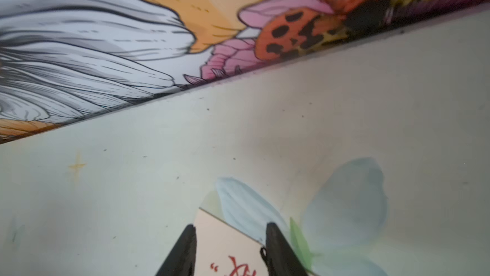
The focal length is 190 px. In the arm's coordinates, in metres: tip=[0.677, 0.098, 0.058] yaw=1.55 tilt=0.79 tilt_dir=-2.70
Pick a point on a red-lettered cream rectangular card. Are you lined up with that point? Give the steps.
Red-lettered cream rectangular card: pixel (230, 262)
Where the gripper would land if it went straight down: (257, 213)
Error right in the picture ≈ -0.020 m
Error up in the picture ≈ -0.032 m
Picture right, in the arm's axes = (cos(yaw), sin(yaw)) = (cos(1.55), sin(1.55)) = (0.021, 1.000)
Picture up, in the arm's axes = (-sin(yaw), cos(yaw)) = (-1.000, 0.021)
Move = error right × picture right + error up × picture up = -0.020 × (0.021, 1.000) + (-0.032) × (-1.000, 0.021) = (0.032, -0.021) m
New position = tip + move = (0.677, 0.098) + (0.032, -0.021) = (0.709, 0.077) m
Distance to move = √(0.032² + (-0.021)²) = 0.038 m
Lined up (within 0.02 m)? 0.038 ≥ 0.02, so no
